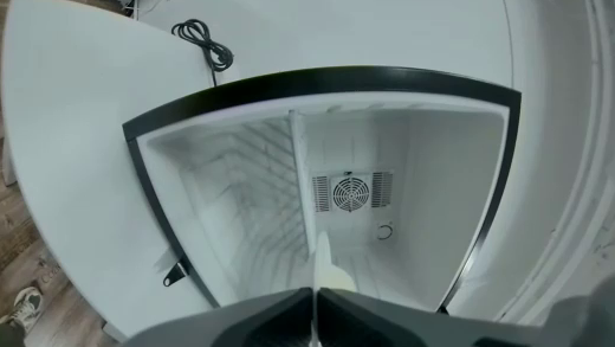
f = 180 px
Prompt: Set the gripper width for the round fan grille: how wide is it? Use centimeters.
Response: about 7.9 cm

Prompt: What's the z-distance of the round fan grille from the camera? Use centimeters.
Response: about 38.4 cm

